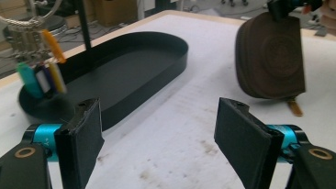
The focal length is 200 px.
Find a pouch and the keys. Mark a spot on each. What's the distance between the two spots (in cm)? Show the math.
Pouch: pixel (271, 60), depth ~ 24.5 cm
Keys: pixel (40, 69), depth ~ 25.5 cm
Gap in the image plane ~ 29.0 cm
Depth gap = 25.5 - 24.5 = 1.0 cm
Total distance = sqrt(gap in the image plane**2 + depth gap**2) = sqrt(29.0**2 + 1.0**2) = 29.0 cm
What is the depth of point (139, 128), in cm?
24.3
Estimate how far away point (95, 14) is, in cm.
259.8
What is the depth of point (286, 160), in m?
0.074
